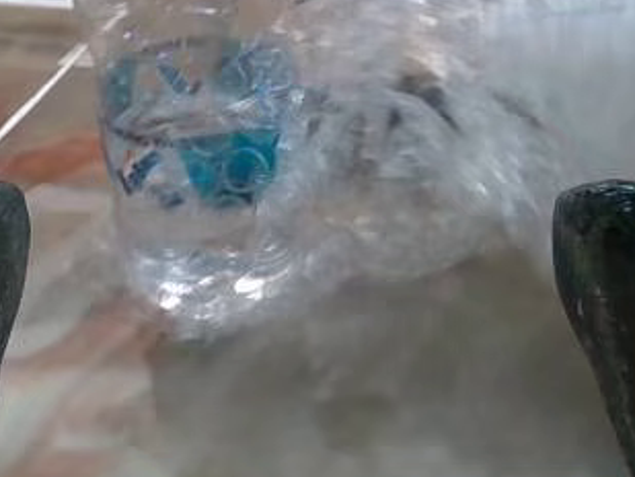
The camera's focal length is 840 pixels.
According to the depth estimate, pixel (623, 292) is 9.0 centimetres from the camera.
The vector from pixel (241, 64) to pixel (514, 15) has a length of 6.3 centimetres.
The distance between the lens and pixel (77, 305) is 24.1 centimetres.
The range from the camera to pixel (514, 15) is 19.0 centimetres.
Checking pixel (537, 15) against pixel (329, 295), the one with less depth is pixel (537, 15).
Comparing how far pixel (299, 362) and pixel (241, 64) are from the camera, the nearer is pixel (241, 64).
